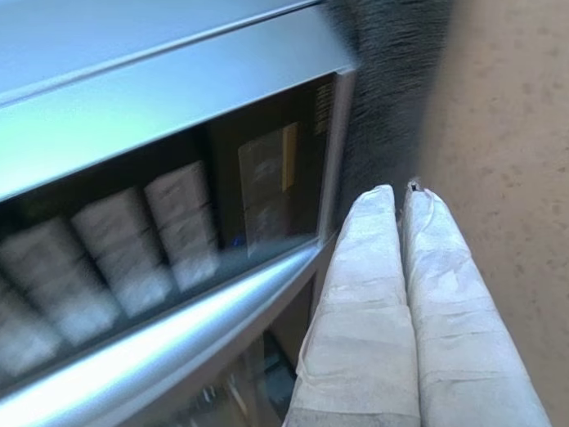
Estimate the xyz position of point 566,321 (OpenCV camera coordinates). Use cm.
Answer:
(9.2, 3.5, 16.2)

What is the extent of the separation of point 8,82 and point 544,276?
16.4cm

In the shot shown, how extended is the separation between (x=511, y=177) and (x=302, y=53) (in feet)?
0.246

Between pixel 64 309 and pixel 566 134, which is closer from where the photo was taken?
pixel 566 134

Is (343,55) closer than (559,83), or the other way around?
(559,83)

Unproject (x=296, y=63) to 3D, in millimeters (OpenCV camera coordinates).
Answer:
(4, -45, 161)

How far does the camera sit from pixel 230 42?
157 millimetres

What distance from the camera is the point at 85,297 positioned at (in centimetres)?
18.0

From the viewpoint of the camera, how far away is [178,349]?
0.212 metres

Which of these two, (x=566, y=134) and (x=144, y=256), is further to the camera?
(x=144, y=256)

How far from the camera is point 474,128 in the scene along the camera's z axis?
0.166 meters

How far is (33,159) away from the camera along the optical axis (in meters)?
0.140

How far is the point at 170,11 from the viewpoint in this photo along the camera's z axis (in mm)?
156

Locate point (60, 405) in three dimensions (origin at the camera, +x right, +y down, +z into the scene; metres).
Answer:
(-0.081, 0.070, 0.198)

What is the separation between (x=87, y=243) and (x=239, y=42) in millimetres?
74

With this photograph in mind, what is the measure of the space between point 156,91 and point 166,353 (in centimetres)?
10.8

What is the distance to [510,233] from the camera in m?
0.169

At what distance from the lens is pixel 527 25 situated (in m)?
0.132

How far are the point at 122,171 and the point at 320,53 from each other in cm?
6.8

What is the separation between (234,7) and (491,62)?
0.077 m

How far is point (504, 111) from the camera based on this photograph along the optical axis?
0.496ft
